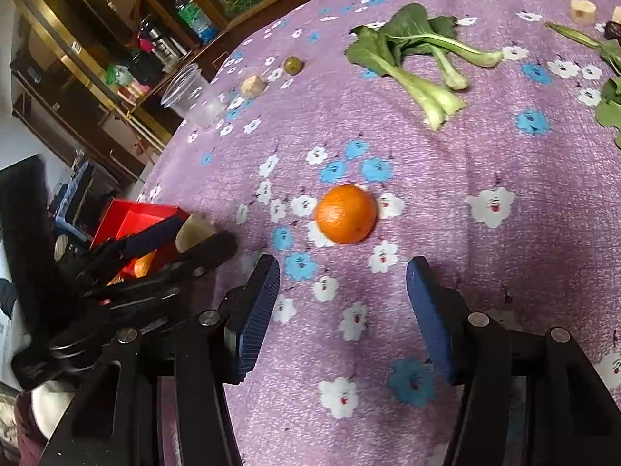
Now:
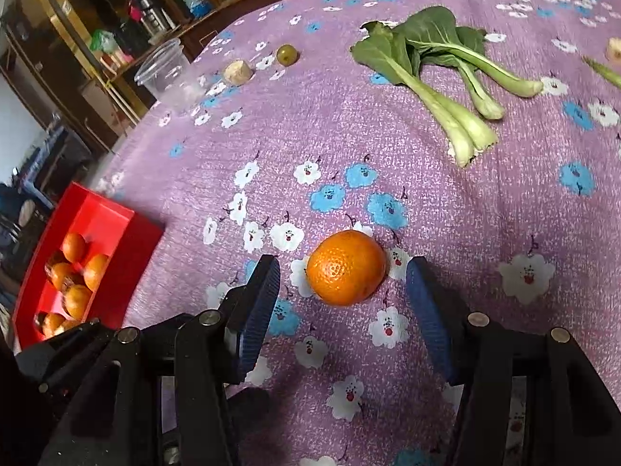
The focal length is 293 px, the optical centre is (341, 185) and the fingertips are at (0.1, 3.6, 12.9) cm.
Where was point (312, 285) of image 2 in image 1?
[323, 230]
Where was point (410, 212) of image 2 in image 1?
[395, 168]
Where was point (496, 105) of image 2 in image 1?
[462, 78]
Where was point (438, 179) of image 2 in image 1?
[415, 140]
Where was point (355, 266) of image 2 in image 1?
[352, 210]
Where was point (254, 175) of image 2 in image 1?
[275, 165]
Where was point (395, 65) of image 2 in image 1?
[379, 60]
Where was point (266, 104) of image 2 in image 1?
[281, 108]
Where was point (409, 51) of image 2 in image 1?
[390, 47]
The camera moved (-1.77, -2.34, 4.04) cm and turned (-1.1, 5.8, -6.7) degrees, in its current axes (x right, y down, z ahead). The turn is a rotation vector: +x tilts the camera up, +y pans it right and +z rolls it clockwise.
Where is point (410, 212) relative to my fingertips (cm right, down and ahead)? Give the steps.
Match in image 1: (395, 168)
Lens distortion: small
With the camera's turn undone = (395, 168) rotated by (1.1, -5.8, 6.7) degrees = (367, 167)
Disparity in y = 167 - 212 = -45 px
Pixels from centre = 167 - 185 = -18 px
Depth = (focal length × move down - pixels from centre × move ahead) / disparity = (293 × (-2.34) - (-18) × 4.04) / (-45) = (-685.62 - (-72.72)) / (-45) = -612.9 / (-45) = 13.6 cm
Right of the camera = (x - centre x) × depth / focal length = (410 - 341) × 13.6 / 293 = 3.2 cm
Down from the camera = (y - centre y) × depth / focal length = (212 - 185) × 13.6 / 293 = 1.3 cm
From the fingertips = (right, down, depth) - fingertips = (3.2, 1.3, 13.6) - (0.1, 3.6, 12.9) = (3.1, -2.3, 0.7) cm
If I closed now, would that point be between the fingertips? no
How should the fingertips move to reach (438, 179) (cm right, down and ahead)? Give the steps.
Match in image 1: (415, 140)
Lens distortion: small
With the camera's turn undone = (415, 140) rotated by (1.1, -5.8, 6.7) degrees = (389, 142)
Disparity in x = 389 - 438 = -49 px
Pixels from centre = 389 - 341 = 48 px
Depth = (focal length × move right - pixels from centre × move ahead) / disparity = (293 × (-1.77) - 48 × 4.04) / (-49) = (-518.61 - 193.92) / (-49) = -712.53 / (-49) = 14.5 cm
Right of the camera ≈ 5.0 cm
Down from the camera ≈ -0.3 cm
From the fingertips = (right, down, depth) - fingertips = (5.0, -0.3, 14.5) - (0.1, 3.6, 12.9) = (4.9, -3.9, 1.6) cm
If I closed now, would that point be between the fingertips? no
